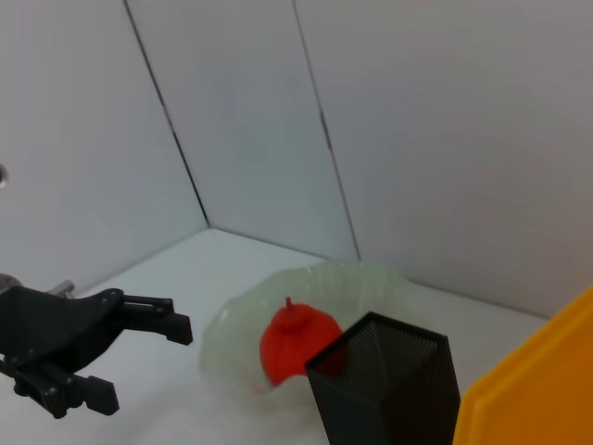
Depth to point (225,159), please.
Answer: 863 millimeters
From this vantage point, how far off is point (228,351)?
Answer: 565 millimeters
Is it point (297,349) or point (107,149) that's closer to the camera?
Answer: Point (297,349)
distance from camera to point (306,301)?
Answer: 631 millimeters
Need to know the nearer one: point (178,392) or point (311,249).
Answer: Point (178,392)
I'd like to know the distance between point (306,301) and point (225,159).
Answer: 322 millimeters
